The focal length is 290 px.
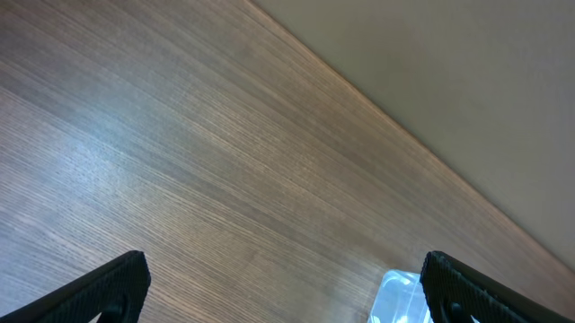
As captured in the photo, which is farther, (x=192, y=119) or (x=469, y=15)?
(x=192, y=119)

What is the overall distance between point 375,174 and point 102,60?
0.385 meters

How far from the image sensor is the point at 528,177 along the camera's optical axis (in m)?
0.430

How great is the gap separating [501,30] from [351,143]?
0.216 m

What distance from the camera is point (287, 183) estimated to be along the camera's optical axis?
1.277 feet

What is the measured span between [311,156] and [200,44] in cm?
20.7

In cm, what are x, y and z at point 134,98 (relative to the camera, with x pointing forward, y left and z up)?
(33.9, 18.0, 7.5)

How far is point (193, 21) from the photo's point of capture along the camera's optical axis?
0.377 metres

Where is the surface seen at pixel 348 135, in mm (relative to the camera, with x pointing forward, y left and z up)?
(434, -89, 41)

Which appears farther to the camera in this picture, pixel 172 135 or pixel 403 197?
pixel 403 197

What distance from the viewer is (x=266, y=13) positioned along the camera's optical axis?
414 millimetres

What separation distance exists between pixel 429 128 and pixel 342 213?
0.634 ft

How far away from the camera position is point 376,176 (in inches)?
17.36

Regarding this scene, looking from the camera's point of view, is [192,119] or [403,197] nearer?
[192,119]

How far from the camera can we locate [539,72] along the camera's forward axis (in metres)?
0.290

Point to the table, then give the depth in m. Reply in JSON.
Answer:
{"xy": [180, 135], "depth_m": 0.350}

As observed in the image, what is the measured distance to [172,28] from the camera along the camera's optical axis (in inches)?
14.39

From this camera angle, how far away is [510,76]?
1.016ft
